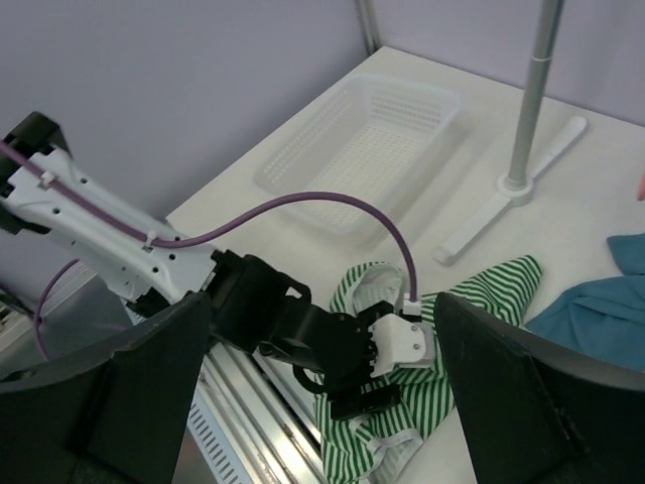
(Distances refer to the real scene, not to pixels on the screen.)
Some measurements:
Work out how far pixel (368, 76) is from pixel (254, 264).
56.3 cm
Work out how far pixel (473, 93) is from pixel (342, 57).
36.9 cm
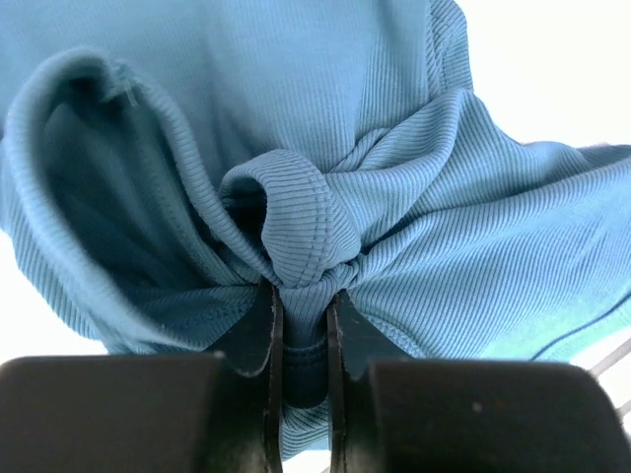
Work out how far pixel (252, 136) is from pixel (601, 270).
14.2 cm
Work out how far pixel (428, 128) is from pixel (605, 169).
7.1 cm
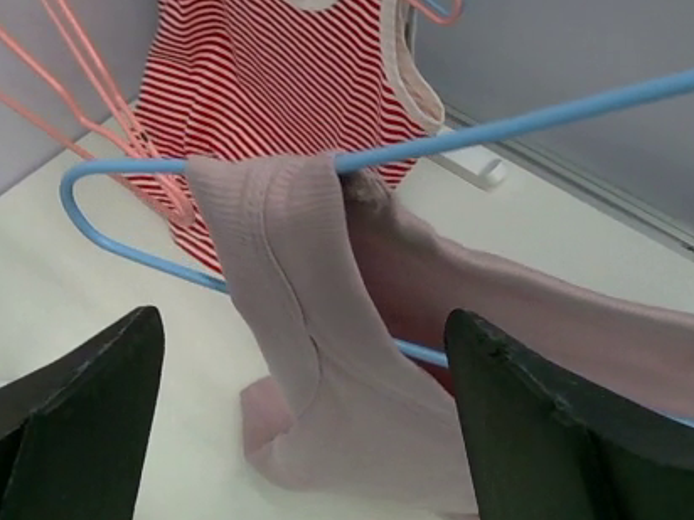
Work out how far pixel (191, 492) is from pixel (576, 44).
57.6 cm
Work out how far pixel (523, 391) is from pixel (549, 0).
65.8 cm
